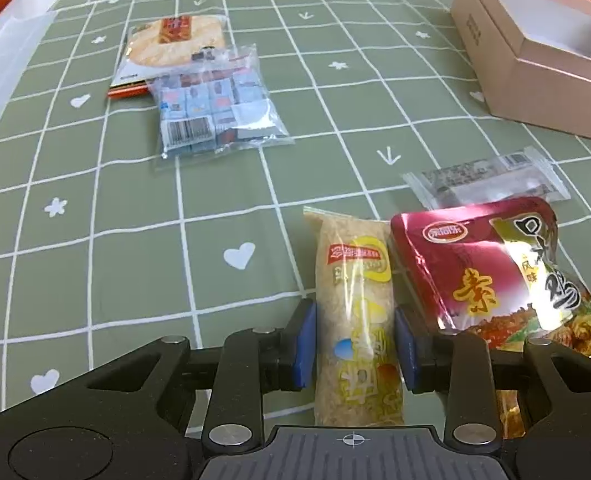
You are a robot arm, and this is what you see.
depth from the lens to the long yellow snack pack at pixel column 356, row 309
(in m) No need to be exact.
0.13
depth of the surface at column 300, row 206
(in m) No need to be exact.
0.21
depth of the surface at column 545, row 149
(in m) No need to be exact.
0.25
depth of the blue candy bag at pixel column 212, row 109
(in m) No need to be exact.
0.22
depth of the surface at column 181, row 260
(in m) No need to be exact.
0.18
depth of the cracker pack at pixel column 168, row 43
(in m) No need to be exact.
0.27
